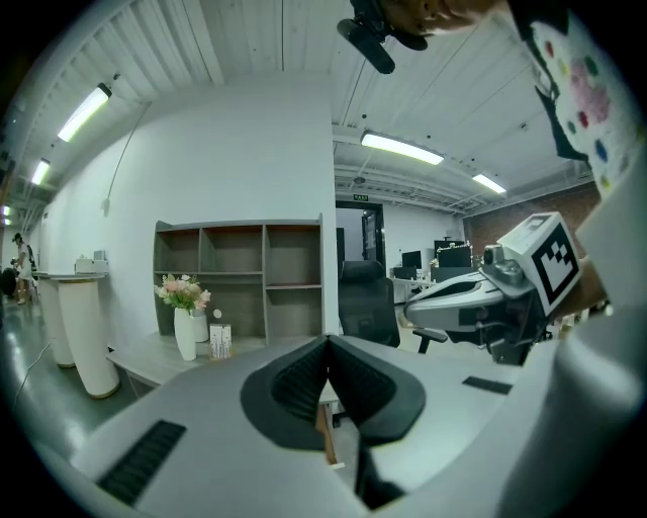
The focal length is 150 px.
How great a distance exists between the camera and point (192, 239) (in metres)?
0.666

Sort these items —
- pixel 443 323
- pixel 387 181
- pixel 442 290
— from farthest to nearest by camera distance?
pixel 387 181 → pixel 442 290 → pixel 443 323

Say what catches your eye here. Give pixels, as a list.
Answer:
- flower vase (183, 322)

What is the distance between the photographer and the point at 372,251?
141.59 inches

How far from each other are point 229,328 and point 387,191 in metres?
3.780

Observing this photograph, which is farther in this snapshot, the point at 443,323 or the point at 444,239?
the point at 444,239

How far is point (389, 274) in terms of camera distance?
3371 millimetres

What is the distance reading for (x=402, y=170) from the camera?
2.391 meters

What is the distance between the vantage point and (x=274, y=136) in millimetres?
771

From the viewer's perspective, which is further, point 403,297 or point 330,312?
point 403,297

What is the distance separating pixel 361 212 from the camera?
3675 millimetres

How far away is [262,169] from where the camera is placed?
0.752 m

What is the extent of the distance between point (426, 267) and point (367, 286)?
332.9 cm

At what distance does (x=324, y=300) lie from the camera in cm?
64.4

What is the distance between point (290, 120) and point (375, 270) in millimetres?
1219

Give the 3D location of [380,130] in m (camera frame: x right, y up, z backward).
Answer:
(0.754, 1.724, -1.595)

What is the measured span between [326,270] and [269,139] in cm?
87.1

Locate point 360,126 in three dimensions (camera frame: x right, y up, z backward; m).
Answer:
(0.475, 1.724, -1.583)
